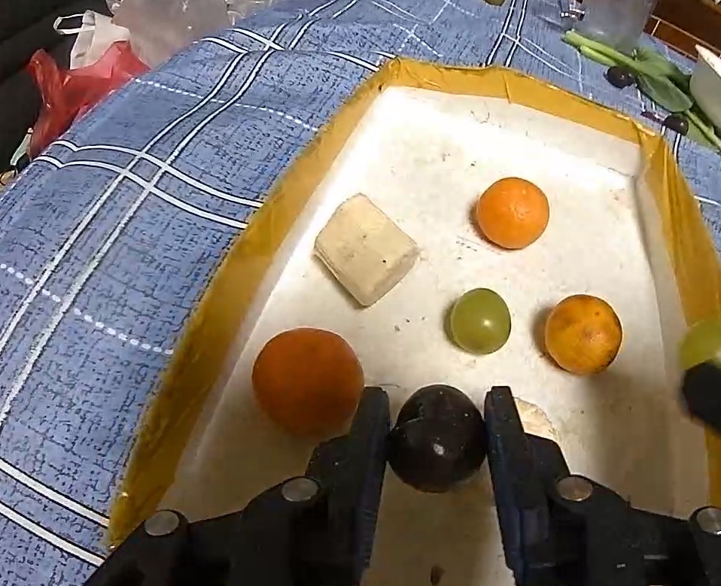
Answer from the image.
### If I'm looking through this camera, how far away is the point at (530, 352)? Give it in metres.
0.182 m

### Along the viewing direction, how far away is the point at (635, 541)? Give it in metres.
0.057 m

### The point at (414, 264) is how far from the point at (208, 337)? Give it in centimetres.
10.0 cm

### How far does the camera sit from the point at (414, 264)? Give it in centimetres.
20.4 cm

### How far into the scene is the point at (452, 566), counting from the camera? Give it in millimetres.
129 mm

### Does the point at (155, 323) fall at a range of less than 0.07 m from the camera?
no

